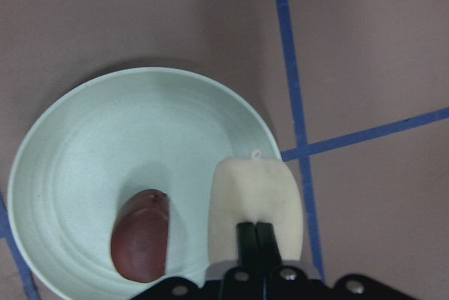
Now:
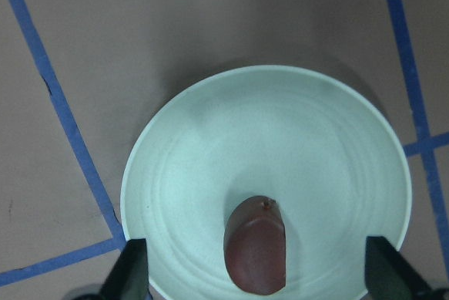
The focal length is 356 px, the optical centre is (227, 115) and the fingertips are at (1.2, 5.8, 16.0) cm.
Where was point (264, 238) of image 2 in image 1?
[149, 228]
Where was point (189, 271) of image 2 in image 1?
[76, 261]
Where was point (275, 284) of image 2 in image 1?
[156, 271]
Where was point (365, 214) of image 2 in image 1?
[247, 210]
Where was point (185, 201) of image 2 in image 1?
[79, 192]
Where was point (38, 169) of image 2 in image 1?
out of view
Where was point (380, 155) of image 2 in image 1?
[262, 157]
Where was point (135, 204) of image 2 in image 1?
[25, 193]
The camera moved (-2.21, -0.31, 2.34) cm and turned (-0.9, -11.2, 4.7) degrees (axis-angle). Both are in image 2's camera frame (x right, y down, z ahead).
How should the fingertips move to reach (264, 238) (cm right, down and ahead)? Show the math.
Match in image 1: (149, 228)
Lens distortion: small
Without the rotation = (149, 228) rotated by (0.9, 11.2, -4.7) degrees = (229, 223)
Parallax in x = 229 - 264 = -35 px
Pixels from centre = 229 - 227 = 2 px
Depth = (focal length * move right - pixels from centre * move ahead) / parallax = (356 * (-2.21) - 2 * 2.34) / (-35) = (-786.76 - 4.68) / (-35) = -791.44 / (-35) = 22.6 cm
Right of the camera = (x - centre x) * depth / focal length = (264 - 227) * 22.6 / 356 = 2.3 cm
Down from the camera = (y - centre y) * depth / focal length = (238 - 115) * 22.6 / 356 = 7.8 cm
Offset = (right, down, depth) - fingertips = (2.3, 7.8, 22.6) - (1.2, 5.8, 16.0) = (1.1, 2.0, 6.6) cm
If I closed now, would that point be between the fingertips? no
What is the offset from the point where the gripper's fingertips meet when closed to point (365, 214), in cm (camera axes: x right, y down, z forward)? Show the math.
Match in image 1: (247, 210)
Lens distortion: small
Without the rotation = (247, 210) rotated by (0.9, 11.2, -4.7) degrees = (326, 202)
Parallax in x = 326 - 365 = -39 px
Pixels from centre = 326 - 227 = 99 px
Depth = (focal length * move right - pixels from centre * move ahead) / parallax = (356 * (-2.21) - 99 * 2.34) / (-39) = (-786.76 - 231.66) / (-39) = -1018.42 / (-39) = 26.1 cm
Right of the camera = (x - centre x) * depth / focal length = (365 - 227) * 26.1 / 356 = 10.1 cm
Down from the camera = (y - centre y) * depth / focal length = (214 - 115) * 26.1 / 356 = 7.3 cm
Offset = (right, down, depth) - fingertips = (10.1, 7.3, 26.1) - (1.2, 5.8, 16.0) = (8.9, 1.5, 10.1) cm
If I closed now, would that point be between the fingertips? no
